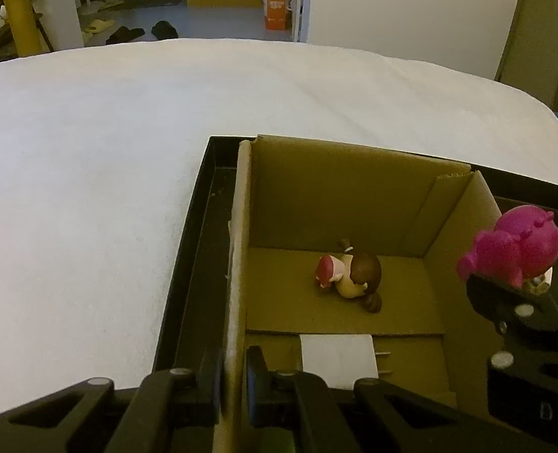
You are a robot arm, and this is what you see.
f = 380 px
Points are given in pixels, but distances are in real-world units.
How far is it from the spot at pixel <345, 43> over to the spot at pixel <233, 393>? Tell me briefly. -> About 159.2 centimetres, straight-line.
is the spot at pixel <233, 393> further away than 30 centimetres from cam -> no
What is the true 3D distance from the spot at pixel <245, 109> to the spot at pixel <11, 198>? Tell me briefly. -> Estimated: 27.8 centimetres.
Need depth of the spot at pixel <518, 64> from the camera. Tell me briefly. -> Roughly 127.8 centimetres.
Is it the spot at pixel <11, 198> or the spot at pixel <245, 109> that's farther from the camera? Answer in a sentence. -> The farther one is the spot at pixel <245, 109>.
Which one is more distant from the lens: the spot at pixel <345, 43> or the spot at pixel <277, 73>? Answer in a sentence. -> The spot at pixel <345, 43> is further.
Camera distance of the spot at pixel <340, 254>? Answer in a sentence. -> I'd estimate 26.0 centimetres.
The spot at pixel <518, 64> from the spot at pixel <277, 73>, distance? Tell me briefly. -> Looks like 138.3 centimetres.
